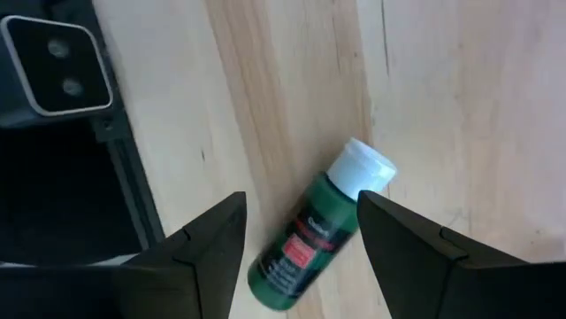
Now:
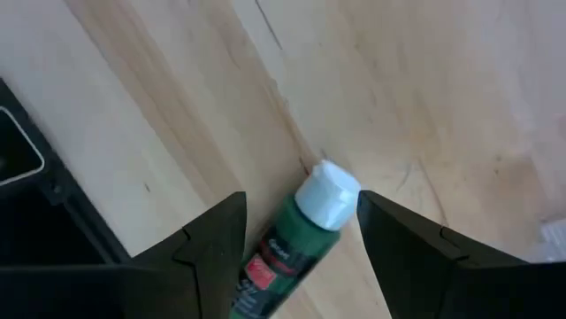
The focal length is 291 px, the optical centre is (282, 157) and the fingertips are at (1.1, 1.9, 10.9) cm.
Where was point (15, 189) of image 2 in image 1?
[74, 117]
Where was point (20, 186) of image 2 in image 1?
[79, 116]
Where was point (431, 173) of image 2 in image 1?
[475, 225]
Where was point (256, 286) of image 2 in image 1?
[294, 264]
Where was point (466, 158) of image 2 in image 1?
[511, 223]
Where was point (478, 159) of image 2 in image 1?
[520, 229]
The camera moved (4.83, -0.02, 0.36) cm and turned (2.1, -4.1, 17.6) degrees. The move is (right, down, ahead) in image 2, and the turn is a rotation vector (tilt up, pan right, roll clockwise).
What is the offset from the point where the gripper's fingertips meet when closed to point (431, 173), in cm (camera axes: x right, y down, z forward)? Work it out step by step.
In image 1: (475, 225)
Lens distortion: small
With the camera's turn undone = (475, 225) rotated by (-2.1, 4.1, -17.6) degrees = (522, 171)
Parallax in x = 522 - 431 = 91 px
Pixels from centre = 522 - 282 = 240 px
Depth = (focal length * move right - pixels from centre * move ahead) / parallax = (291 * 4.83 - 240 * 0.36) / 91 = (1405.53 - 86.4) / 91 = 1319.13 / 91 = 14.5 cm
Right of the camera = (x - centre x) * depth / focal length = (431 - 282) * 14.5 / 291 = 7.4 cm
Down from the camera = (y - centre y) * depth / focal length = (173 - 157) * 14.5 / 291 = 0.8 cm
Offset = (right, down, depth) - fingertips = (7.4, 0.8, 14.5) - (1.1, 1.9, 10.9) = (6.3, -1.1, 3.6) cm
Is that point where the fingertips would close? no
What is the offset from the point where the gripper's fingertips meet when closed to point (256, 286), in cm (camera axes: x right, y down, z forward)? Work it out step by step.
In image 1: (294, 264)
Lens distortion: small
With the camera's turn undone = (294, 264) rotated by (-2.1, 4.1, -17.6) degrees = (349, 265)
Parallax in x = 349 - 256 = 93 px
Pixels from centre = 349 - 282 = 67 px
Depth = (focal length * move right - pixels from centre * move ahead) / parallax = (291 * 4.83 - 67 * 0.36) / 93 = (1405.53 - 24.12) / 93 = 1381.41 / 93 = 14.9 cm
Right of the camera = (x - centre x) * depth / focal length = (256 - 282) * 14.9 / 291 = -1.3 cm
Down from the camera = (y - centre y) * depth / focal length = (286 - 157) * 14.9 / 291 = 6.6 cm
Offset = (right, down, depth) - fingertips = (-1.3, 6.6, 14.9) - (1.1, 1.9, 10.9) = (-2.4, 4.7, 4.0) cm
Is that point where the fingertips would close? no
